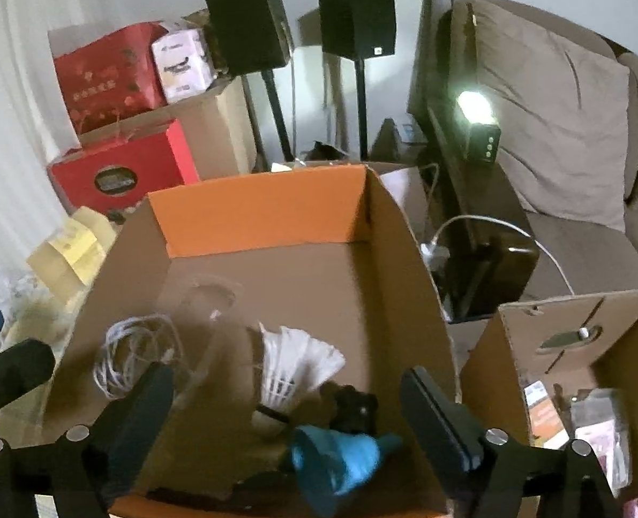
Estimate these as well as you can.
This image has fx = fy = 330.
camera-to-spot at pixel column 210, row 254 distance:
37.5 cm
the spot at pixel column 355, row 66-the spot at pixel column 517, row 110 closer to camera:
The spot at pixel column 517, row 110
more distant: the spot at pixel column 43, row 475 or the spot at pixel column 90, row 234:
The spot at pixel column 90, row 234
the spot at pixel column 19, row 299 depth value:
32.9 cm
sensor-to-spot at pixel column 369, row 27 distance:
64.8 cm
